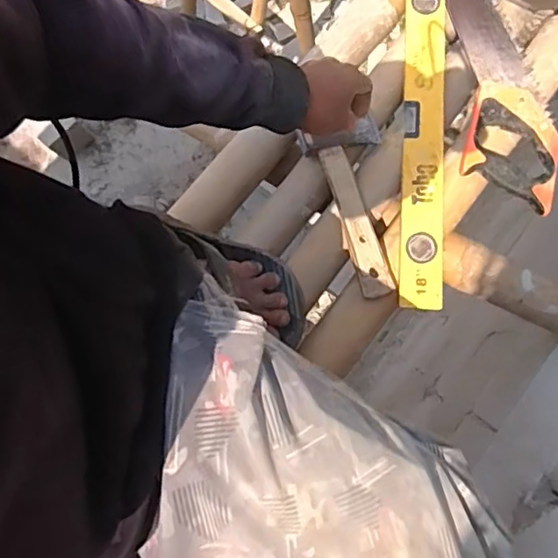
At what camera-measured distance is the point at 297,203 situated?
0.735 metres

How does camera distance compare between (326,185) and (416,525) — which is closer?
(416,525)

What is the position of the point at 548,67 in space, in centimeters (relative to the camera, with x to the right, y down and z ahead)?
(34.8, -27.2, 69.5)

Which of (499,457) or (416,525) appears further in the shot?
(499,457)

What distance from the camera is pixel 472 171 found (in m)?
0.682

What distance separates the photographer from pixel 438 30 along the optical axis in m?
0.692

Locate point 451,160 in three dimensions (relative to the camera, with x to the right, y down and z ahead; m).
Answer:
(0.218, -0.149, 0.710)

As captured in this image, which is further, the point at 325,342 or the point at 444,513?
the point at 325,342

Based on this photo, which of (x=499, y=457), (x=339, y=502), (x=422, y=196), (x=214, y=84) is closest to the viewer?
(x=339, y=502)

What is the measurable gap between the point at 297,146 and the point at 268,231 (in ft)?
0.441

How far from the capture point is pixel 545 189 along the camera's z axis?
2.149 feet

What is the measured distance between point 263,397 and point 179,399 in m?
0.055

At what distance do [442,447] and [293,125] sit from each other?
11.52 inches

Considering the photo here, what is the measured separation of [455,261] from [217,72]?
45.4cm

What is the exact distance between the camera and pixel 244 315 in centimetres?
41.6

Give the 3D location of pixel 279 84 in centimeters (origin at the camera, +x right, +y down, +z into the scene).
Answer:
(0.0, -16.2, 47.4)

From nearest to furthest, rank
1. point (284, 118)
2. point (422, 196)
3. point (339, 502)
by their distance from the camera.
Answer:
point (339, 502) < point (284, 118) < point (422, 196)

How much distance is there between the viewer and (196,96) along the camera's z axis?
0.429 metres

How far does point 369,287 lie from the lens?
0.684m

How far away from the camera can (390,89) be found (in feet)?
2.354

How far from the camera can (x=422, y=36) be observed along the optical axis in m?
0.701

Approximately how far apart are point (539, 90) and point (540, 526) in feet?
1.592

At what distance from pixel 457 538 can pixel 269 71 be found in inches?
14.55
